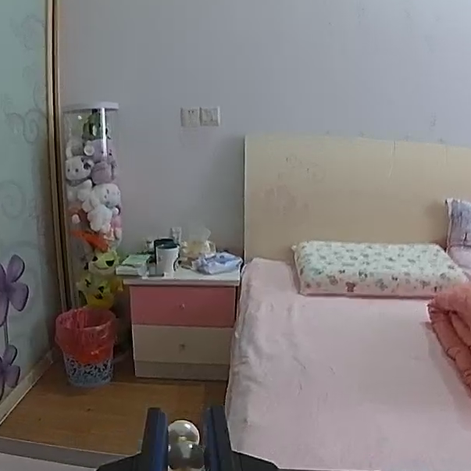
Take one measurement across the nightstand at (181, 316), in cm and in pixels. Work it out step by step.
Real span: about 46.6 cm
Opposite edges: (181, 378), (182, 270)
Span in pixels = sqrt((182 - 181)^2 + (378 - 270)^2) = 108 px
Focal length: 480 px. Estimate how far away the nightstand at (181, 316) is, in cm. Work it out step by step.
Distance from the camera = focal length * real span / span in pixels = 480 * 46.6 / 108 = 207.1 cm
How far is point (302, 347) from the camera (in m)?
1.31
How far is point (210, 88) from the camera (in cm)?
201.3
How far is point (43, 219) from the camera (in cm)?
209.8
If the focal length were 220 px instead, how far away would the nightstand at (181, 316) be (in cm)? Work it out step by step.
Distance from the camera = focal length * real span / span in pixels = 220 * 46.6 / 108 = 94.9 cm
